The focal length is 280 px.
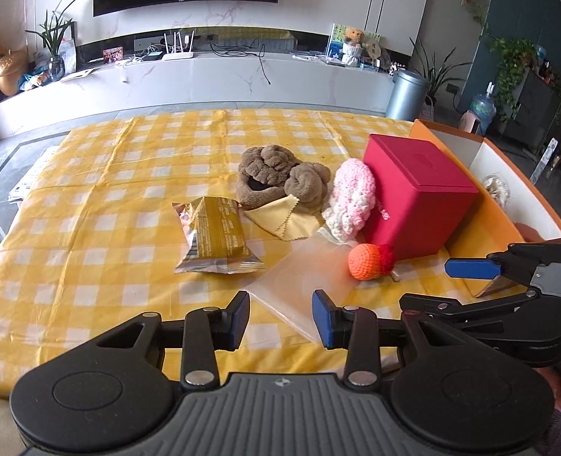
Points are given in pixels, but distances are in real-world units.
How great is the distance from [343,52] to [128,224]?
6.416 ft

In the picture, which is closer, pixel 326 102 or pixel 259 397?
pixel 259 397

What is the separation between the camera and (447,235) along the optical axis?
1.076 ft

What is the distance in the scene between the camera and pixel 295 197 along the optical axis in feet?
1.148

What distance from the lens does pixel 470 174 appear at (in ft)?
1.024

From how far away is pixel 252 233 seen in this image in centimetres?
34.3

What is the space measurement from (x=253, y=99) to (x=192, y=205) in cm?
158.3

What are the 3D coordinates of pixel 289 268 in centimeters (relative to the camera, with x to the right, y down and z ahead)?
(1.0, 4.4, 30.5)

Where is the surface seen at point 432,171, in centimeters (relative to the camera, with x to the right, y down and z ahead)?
(17.8, -6.7, 28.4)

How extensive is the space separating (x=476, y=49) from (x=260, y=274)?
115.58 inches

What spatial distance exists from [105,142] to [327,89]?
1.616 m

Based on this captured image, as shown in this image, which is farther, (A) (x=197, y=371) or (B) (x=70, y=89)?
(B) (x=70, y=89)

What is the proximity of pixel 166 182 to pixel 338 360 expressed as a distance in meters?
0.336

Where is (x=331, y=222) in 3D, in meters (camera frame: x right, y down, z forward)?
(0.063, -0.007, 0.339)

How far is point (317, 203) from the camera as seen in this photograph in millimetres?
375

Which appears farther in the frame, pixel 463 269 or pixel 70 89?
pixel 70 89

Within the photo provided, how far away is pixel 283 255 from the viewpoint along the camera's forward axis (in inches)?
12.71

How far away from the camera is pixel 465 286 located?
1.045 ft

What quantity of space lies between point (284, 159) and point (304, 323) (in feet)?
0.712

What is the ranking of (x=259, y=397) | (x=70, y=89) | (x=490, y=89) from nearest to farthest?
(x=259, y=397) < (x=70, y=89) < (x=490, y=89)

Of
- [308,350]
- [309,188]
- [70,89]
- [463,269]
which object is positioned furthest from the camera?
[70,89]

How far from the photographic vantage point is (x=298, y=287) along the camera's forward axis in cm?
28.7

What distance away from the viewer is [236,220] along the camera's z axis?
1.020ft
